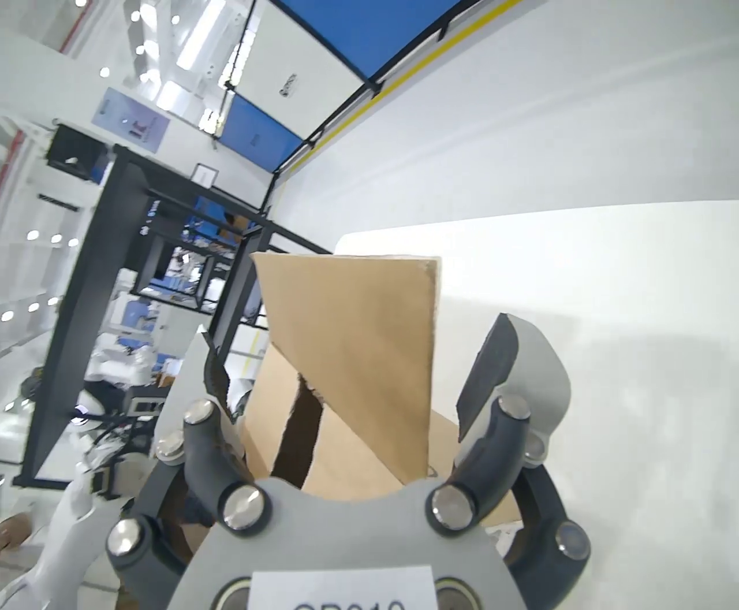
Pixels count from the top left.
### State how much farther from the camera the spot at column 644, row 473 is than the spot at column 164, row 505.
Approx. 0.107 m

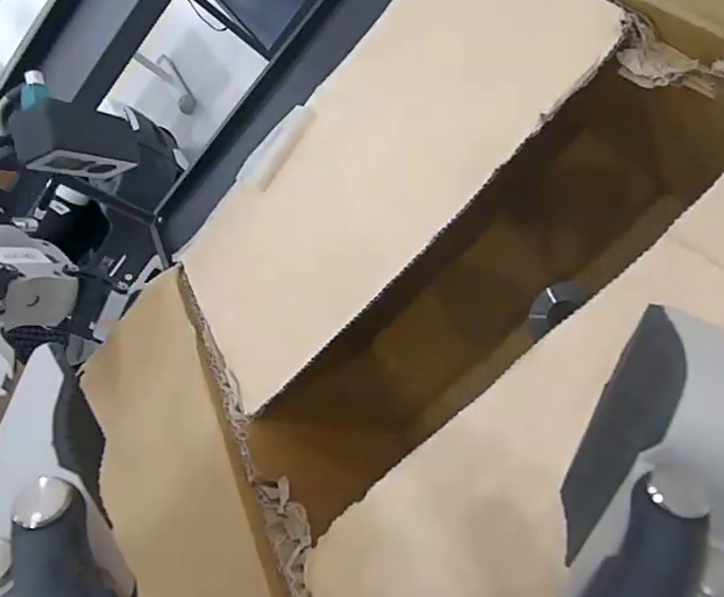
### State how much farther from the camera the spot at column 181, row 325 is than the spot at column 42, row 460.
Approx. 0.213 m

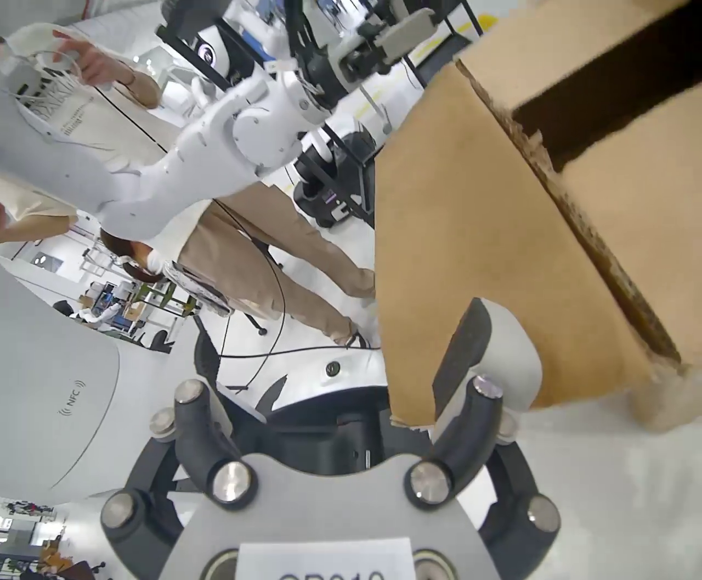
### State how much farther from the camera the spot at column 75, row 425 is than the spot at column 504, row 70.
Approx. 0.084 m

